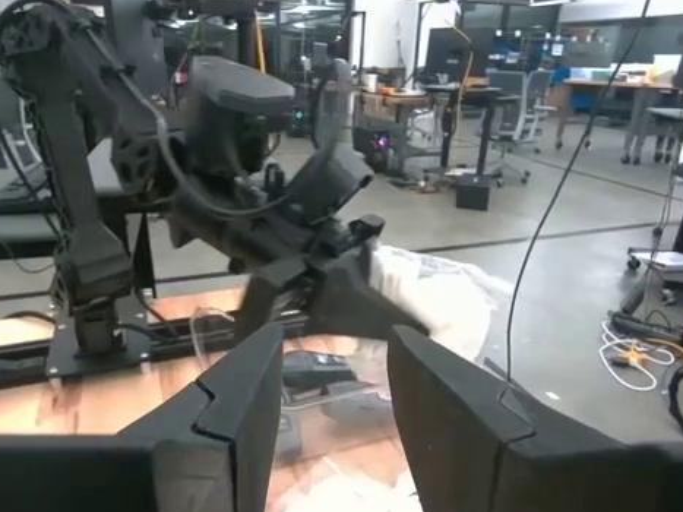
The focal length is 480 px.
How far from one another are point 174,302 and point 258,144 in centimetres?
52.2

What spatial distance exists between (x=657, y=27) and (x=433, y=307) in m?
6.417

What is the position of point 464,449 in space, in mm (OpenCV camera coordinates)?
(18, 28, 70)

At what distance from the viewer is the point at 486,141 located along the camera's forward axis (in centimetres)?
481.1

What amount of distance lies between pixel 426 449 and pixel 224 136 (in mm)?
268

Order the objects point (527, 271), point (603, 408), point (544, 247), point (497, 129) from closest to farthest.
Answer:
point (603, 408)
point (527, 271)
point (544, 247)
point (497, 129)

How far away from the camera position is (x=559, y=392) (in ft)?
6.678

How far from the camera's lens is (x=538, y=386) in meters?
2.069

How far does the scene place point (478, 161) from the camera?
4.824m

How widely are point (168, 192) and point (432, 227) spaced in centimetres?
363.3

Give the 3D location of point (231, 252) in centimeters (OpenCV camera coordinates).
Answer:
(-8.0, -0.3, 34.0)

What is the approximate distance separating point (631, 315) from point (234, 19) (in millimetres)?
2348

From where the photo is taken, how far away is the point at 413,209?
168.31 inches

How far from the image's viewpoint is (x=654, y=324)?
7.880 ft

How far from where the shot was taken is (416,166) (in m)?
5.339

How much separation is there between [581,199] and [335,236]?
5.077 meters

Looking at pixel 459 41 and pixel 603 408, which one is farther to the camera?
pixel 459 41

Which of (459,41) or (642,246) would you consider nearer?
(642,246)

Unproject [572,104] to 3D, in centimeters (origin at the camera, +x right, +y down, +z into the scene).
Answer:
(291.7, -192.3, 627.2)

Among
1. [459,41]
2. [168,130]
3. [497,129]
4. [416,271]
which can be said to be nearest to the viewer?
[416,271]

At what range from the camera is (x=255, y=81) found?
1.058ft

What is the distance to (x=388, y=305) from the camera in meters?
0.313

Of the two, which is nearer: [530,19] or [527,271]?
[527,271]
